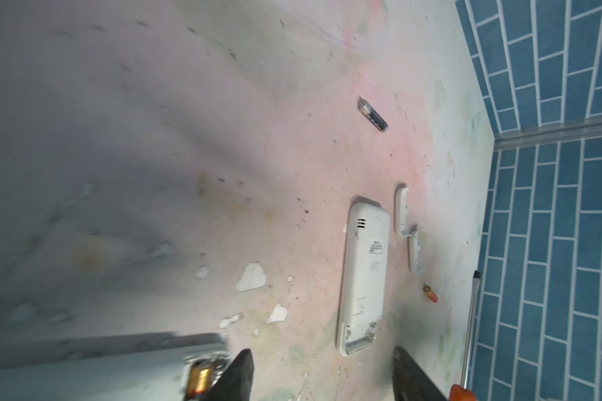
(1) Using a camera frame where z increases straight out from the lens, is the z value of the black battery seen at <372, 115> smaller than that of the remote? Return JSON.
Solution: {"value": "no"}
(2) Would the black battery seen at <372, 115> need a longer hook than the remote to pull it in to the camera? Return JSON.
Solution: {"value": "yes"}
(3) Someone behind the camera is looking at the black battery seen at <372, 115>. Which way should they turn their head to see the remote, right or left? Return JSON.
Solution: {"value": "left"}
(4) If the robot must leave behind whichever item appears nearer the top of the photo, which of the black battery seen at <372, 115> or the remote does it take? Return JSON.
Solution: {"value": "the remote"}
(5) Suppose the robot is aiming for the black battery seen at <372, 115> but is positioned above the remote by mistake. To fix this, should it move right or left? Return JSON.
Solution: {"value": "right"}
